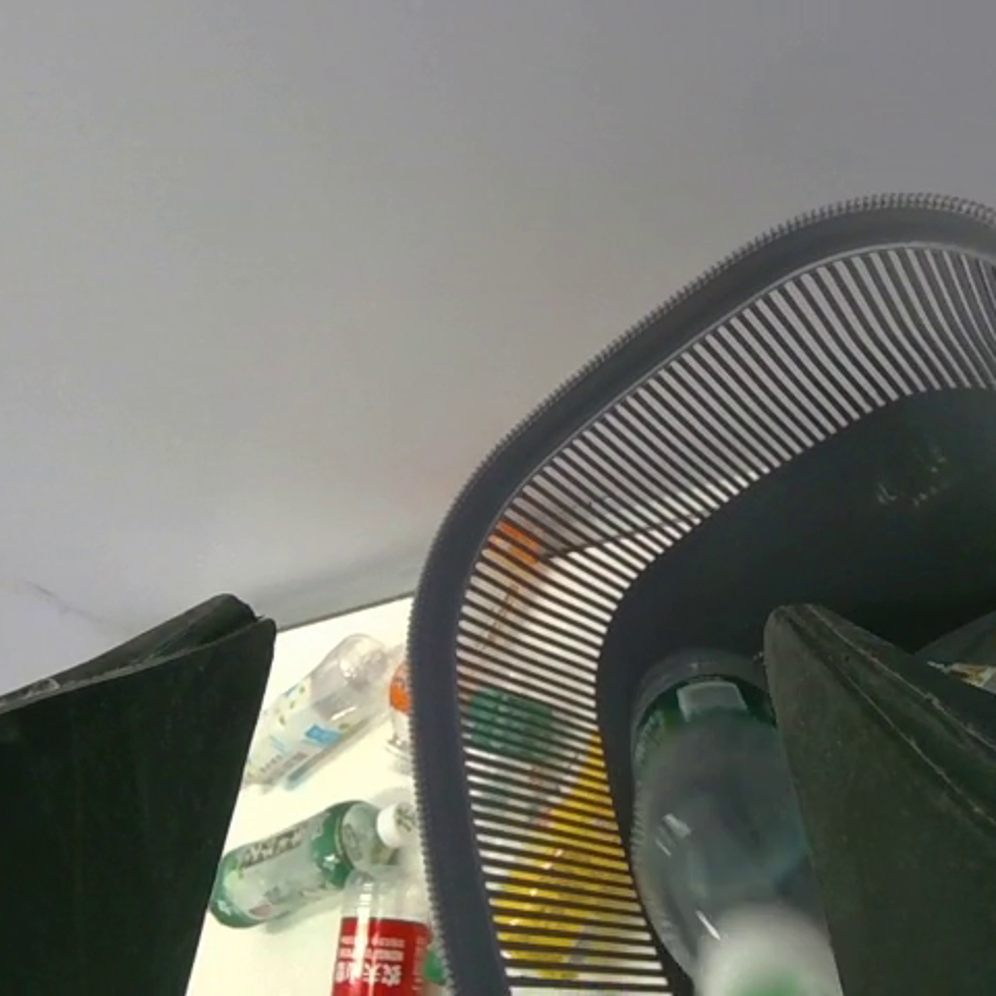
Which sideways direction, as seen in the image, moves the gripper away from the green-labelled bottle located at [706, 820]? Format: JSON

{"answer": "left"}

Which sideways direction is away from the bin located at [945, 225] for the gripper, left or right? Format: JSON

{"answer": "left"}

Compared with the bin located at [945, 225], is the green-labelled bottle located at [706, 820] down or up in the picture? Format: JSON

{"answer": "down"}

